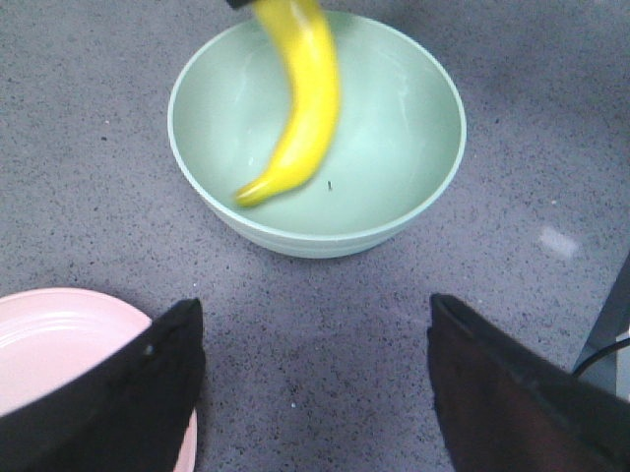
**Question:** How much lateral travel brings the tool tip in line with the banana seen at 305,98 in cm?
**Answer:** 0.3 cm left.

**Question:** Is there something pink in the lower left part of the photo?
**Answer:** Yes, there is.

**Question:** Teleop check: in the wrist view, should I jog up or down to line up with the banana seen at 305,98, and how far in cm?
**Answer:** 2.9 cm up.

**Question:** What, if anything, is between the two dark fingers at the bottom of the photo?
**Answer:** Nothing, just the grey speckled surface beyond

**Question:** Given the gripper's current pointing direction, how far ahead of the fingertips is the banana seen at 305,98 in cm?
**Answer:** 25.7 cm.

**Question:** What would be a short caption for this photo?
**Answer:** Banana over a pale green bowl

